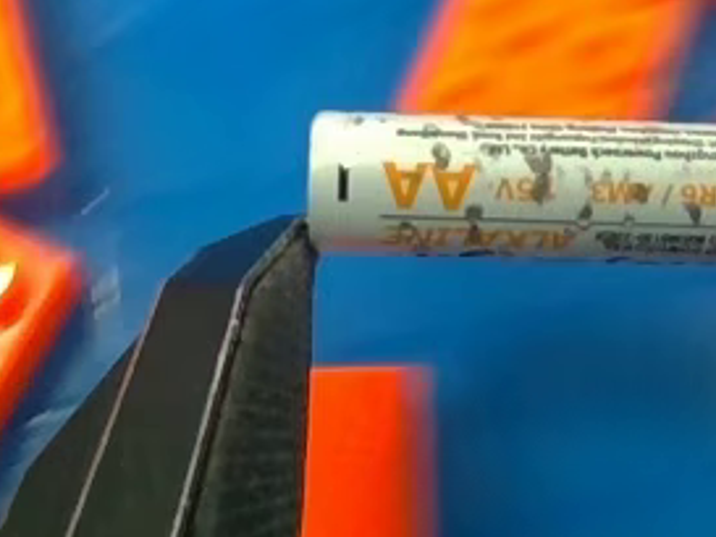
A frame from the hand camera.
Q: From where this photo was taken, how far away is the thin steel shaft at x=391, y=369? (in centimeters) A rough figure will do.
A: not in frame
Q: Find a battery and give the pixel.
A: x=559, y=187
